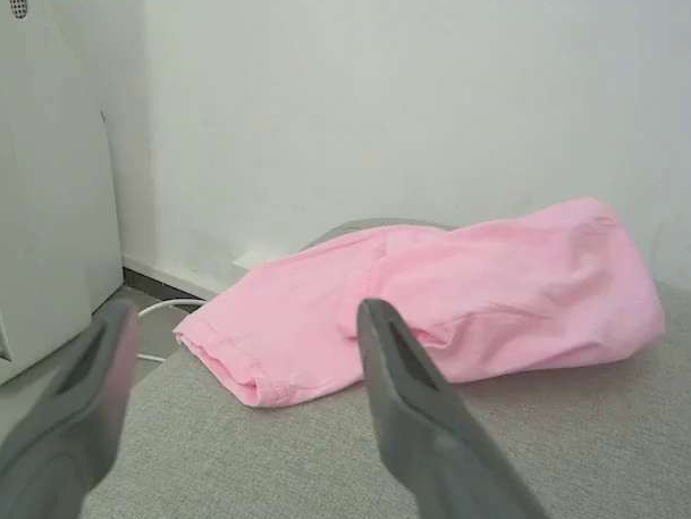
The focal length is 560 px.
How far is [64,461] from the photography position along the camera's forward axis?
0.07 meters

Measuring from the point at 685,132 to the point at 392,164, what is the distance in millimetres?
309

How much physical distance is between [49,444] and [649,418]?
334 mm

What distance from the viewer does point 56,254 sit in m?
0.79

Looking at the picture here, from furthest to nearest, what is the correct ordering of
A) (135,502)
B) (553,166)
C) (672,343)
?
(553,166)
(672,343)
(135,502)

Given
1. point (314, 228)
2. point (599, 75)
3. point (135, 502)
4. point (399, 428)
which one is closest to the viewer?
point (399, 428)

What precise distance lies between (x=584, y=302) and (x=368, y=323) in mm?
272

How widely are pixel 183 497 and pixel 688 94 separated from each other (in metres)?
0.57

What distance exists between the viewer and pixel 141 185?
3.142 ft

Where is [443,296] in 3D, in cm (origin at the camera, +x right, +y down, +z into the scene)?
(5.2, 2.1, 32.2)

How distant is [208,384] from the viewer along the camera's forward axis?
1.128 feet

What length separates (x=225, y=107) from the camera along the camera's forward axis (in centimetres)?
79.9

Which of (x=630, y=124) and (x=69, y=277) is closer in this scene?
(x=630, y=124)

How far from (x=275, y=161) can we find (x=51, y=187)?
1.049 ft

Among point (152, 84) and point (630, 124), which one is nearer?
point (630, 124)

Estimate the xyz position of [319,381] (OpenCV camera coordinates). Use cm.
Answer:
(-1.7, 7.2, 33.7)

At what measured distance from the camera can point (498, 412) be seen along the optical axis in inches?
12.79

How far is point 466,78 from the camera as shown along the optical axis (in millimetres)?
644

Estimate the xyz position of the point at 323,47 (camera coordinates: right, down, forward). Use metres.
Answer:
(-0.028, -0.266, 0.696)

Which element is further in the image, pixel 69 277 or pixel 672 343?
pixel 69 277

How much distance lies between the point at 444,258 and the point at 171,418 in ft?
0.61

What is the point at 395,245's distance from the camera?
417 millimetres

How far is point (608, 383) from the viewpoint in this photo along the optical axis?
35.3cm
